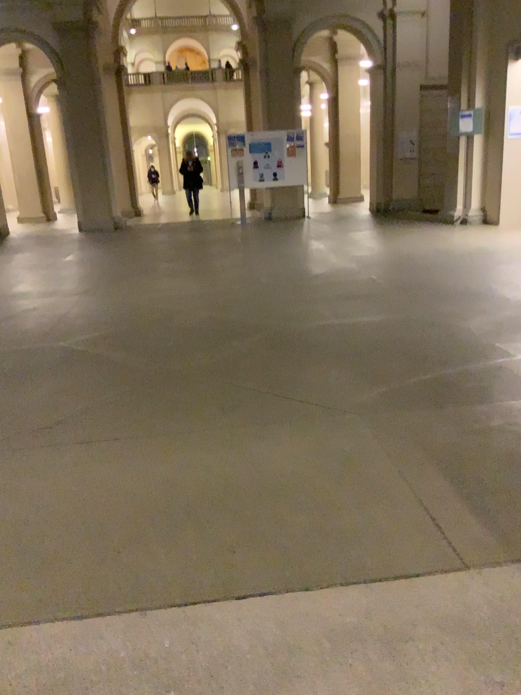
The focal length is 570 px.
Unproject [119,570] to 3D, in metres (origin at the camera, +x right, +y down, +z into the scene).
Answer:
(-0.38, 0.62, 1.55)

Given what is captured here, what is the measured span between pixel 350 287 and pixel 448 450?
302 centimetres

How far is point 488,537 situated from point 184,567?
2.77 feet

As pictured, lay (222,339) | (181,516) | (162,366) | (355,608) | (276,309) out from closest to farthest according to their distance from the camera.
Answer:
(355,608) → (181,516) → (162,366) → (222,339) → (276,309)

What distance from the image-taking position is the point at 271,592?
144cm

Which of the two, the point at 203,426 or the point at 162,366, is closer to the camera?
the point at 203,426

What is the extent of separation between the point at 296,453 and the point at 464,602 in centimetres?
89

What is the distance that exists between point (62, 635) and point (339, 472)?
1.02 m

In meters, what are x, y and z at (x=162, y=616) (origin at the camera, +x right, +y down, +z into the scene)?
(-0.23, 0.66, 1.38)

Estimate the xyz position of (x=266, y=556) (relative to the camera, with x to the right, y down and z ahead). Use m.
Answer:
(0.02, 0.59, 1.58)

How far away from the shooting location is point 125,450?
7.40 ft

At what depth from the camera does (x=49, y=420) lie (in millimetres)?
2578

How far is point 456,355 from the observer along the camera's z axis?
3.14 metres

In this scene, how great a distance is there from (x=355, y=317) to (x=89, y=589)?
292 centimetres

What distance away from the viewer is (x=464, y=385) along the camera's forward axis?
2707mm

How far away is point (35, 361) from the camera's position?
11.4ft

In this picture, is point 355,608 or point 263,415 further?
point 263,415

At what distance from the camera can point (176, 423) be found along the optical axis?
8.15 ft

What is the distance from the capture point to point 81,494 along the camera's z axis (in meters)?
1.95

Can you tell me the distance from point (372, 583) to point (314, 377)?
61.1 inches

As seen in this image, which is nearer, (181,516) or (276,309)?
(181,516)

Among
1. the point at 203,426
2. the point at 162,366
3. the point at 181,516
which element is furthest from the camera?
the point at 162,366

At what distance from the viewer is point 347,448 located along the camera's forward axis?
7.15 feet
